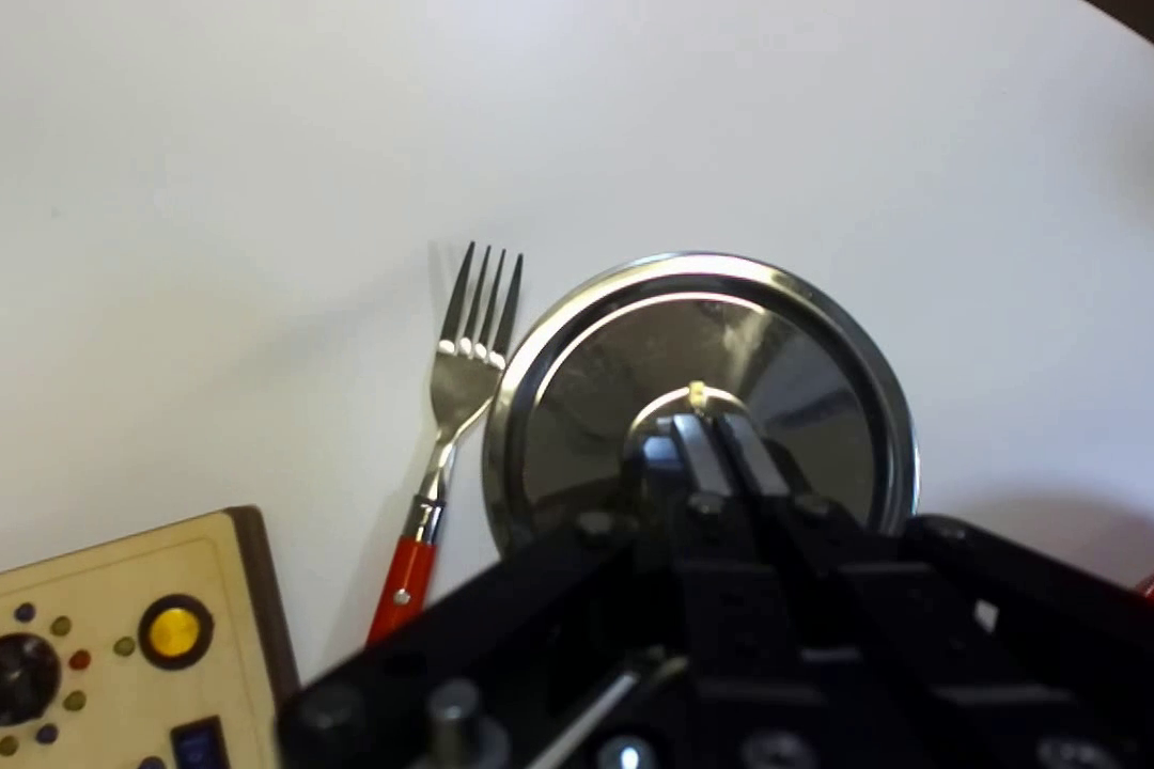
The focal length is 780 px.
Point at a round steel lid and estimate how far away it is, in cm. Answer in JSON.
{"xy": [704, 318], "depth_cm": 19.1}
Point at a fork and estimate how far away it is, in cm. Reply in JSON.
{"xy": [471, 361], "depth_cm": 29.6}
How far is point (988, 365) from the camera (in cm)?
30.1
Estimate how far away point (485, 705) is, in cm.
9.1
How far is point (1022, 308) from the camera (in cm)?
30.5
